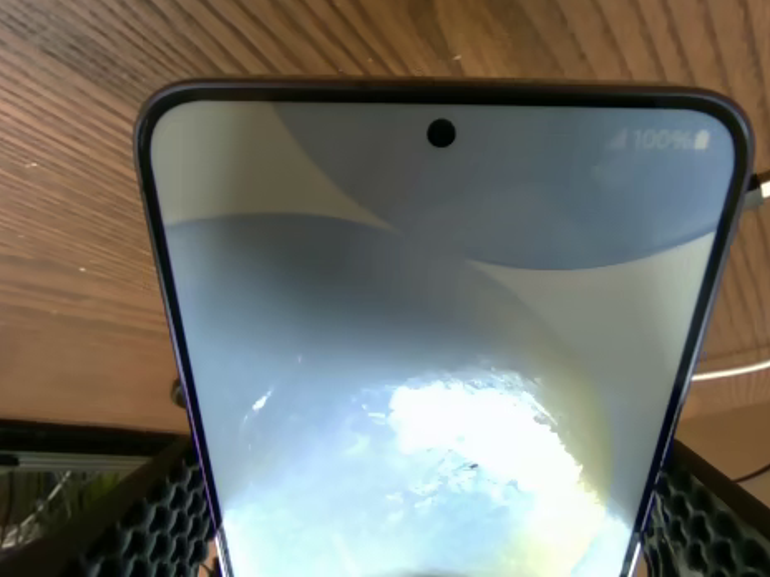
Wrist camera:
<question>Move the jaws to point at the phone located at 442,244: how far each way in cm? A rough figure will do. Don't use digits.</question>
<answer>right zero centimetres, then up five centimetres</answer>
